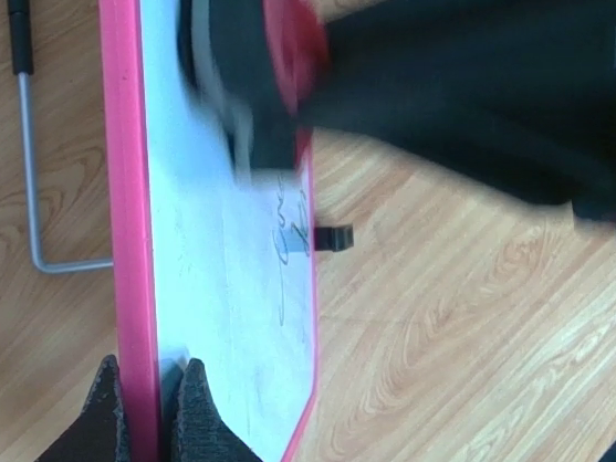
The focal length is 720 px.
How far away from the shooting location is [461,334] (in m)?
0.480

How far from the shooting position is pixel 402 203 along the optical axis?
17.90 inches

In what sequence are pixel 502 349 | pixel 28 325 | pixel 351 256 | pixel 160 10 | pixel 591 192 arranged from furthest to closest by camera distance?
pixel 502 349 > pixel 351 256 > pixel 28 325 > pixel 591 192 > pixel 160 10

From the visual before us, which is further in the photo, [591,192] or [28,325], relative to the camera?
[28,325]

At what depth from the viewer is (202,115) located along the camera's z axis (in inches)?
6.27

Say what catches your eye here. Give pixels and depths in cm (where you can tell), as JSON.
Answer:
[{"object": "eraser", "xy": [253, 27], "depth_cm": 15.5}, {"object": "wire stand", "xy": [27, 135]}]

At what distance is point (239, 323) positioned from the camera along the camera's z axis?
18.3 centimetres

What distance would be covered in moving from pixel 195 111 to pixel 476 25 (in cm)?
6.1

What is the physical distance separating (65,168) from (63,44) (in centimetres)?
6.1

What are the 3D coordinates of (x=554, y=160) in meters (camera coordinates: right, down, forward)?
(0.059, -0.017, 0.195)

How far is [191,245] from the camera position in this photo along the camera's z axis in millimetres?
146

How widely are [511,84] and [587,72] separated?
15 mm

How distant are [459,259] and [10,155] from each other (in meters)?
0.284

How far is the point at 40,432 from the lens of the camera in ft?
1.093

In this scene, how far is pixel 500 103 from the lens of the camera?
0.185 metres

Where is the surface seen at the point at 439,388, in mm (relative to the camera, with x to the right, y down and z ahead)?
(80, 100, 470)

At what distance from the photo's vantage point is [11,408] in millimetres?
326

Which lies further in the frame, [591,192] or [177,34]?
[591,192]
